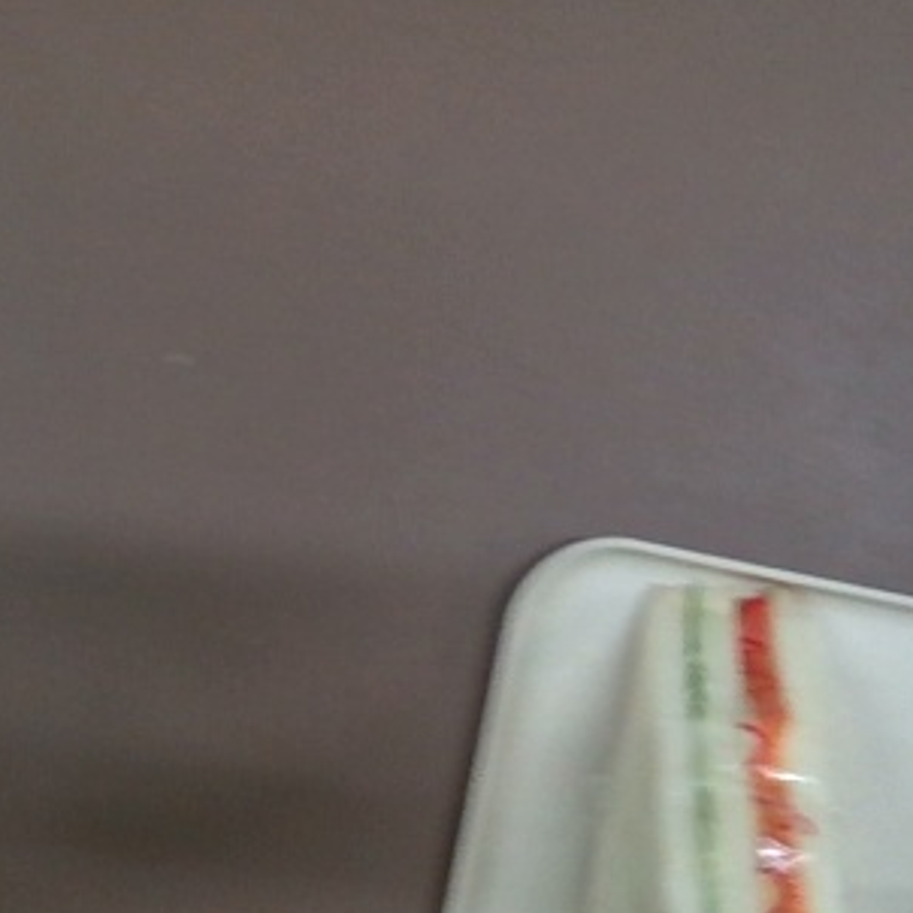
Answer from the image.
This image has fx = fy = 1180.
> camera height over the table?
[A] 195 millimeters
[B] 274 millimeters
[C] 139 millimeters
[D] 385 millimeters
D
